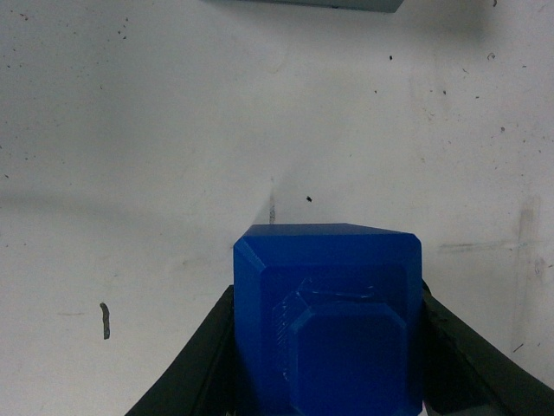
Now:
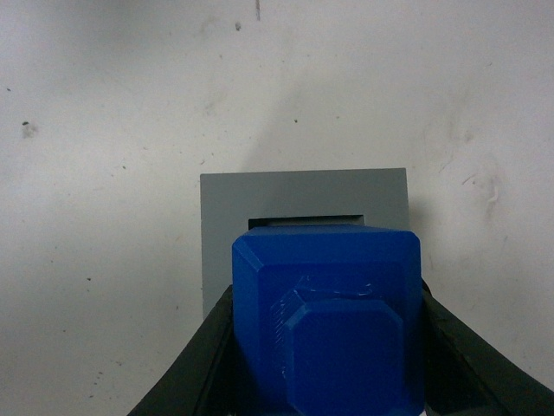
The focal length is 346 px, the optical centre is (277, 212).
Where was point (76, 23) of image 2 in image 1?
out of view
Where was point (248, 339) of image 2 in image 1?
on the gripper
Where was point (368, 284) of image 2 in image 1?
on the gripper
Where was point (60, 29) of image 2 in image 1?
out of view
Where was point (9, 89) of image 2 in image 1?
out of view
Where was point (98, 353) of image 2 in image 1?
out of view
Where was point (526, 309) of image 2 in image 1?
out of view
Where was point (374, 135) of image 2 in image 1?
out of view
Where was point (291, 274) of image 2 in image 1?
moved
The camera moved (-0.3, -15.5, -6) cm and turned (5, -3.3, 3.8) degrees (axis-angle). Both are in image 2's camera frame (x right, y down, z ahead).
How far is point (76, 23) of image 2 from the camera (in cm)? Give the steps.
In image 1: out of view, so can't triangulate
Depth by eye ~ 23.5 cm
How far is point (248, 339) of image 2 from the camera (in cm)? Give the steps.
In image 1: it moves with the camera, so can't triangulate
Depth by eye ~ 7.5 cm
